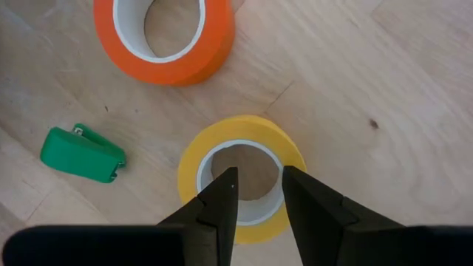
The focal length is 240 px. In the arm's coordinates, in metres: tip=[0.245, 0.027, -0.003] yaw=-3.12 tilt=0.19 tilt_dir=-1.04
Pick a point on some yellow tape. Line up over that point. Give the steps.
Yellow tape: at (199, 159)
Where the gripper would land: (260, 169)
Gap right in the image ~ -0.025 m
Gap up in the image ~ 0.010 m
Image right, in the arm's axes = (cos(yaw), sin(yaw)) = (cos(-3.12), sin(-3.12)) = (-1.000, -0.022)
Image up, in the arm's axes = (-sin(yaw), cos(yaw)) = (0.022, -1.000)
Move = gap right * image right + gap up * image up = -0.025 * (-1.000, -0.022) + 0.010 * (0.022, -1.000) = (0.025, -0.009) m
New position = tip + move = (0.245, 0.027) + (0.025, -0.009) = (0.270, 0.018) m
Length of the move = sqrt(0.025**2 + (-0.009)**2) = 0.027 m
Lined up to begin with (within 0.02 m)? 0.027 >= 0.02, so no
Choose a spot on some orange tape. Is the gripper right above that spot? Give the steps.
Orange tape: at (166, 37)
Where the gripper would land: (260, 169)
Gap right in the image ~ -0.043 m
Gap up in the image ~ 0.061 m
Image right, in the arm's axes = (cos(yaw), sin(yaw)) = (cos(-3.12), sin(-3.12)) = (-1.000, -0.022)
Image up, in the arm's axes = (-sin(yaw), cos(yaw)) = (0.022, -1.000)
Move = gap right * image right + gap up * image up = -0.043 * (-1.000, -0.022) + 0.061 * (0.022, -1.000) = (0.044, -0.060) m
New position = tip + move = (0.245, 0.027) + (0.044, -0.060) = (0.289, -0.033) m
Length of the move = sqrt(0.044**2 + (-0.060)**2) = 0.074 m
Lined up (within 0.02 m)? 0.074 >= 0.02, so no
